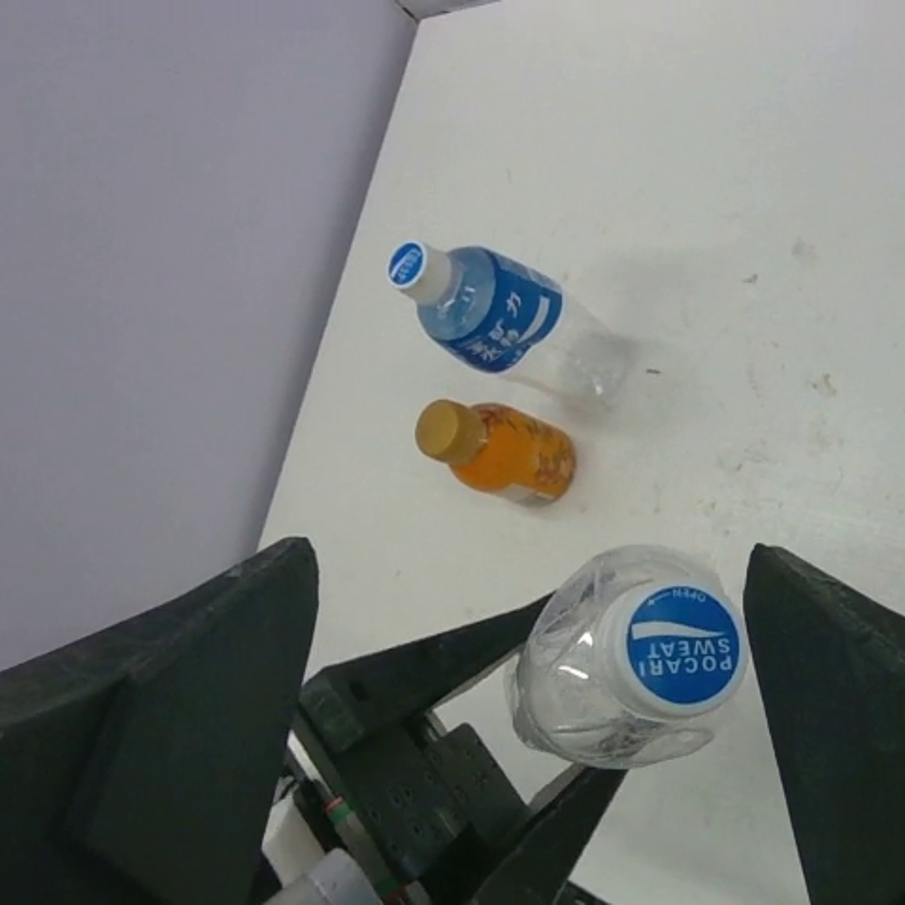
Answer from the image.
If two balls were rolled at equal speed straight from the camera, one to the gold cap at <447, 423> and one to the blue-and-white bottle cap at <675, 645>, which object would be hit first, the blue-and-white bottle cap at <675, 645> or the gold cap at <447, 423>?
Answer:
the blue-and-white bottle cap
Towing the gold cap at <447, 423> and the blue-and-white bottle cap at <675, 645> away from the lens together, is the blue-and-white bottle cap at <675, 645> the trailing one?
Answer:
yes
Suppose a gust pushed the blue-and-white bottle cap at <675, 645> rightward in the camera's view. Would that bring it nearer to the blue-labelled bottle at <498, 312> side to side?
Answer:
no
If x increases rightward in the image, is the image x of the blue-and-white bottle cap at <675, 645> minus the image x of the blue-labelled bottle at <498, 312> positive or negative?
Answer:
positive
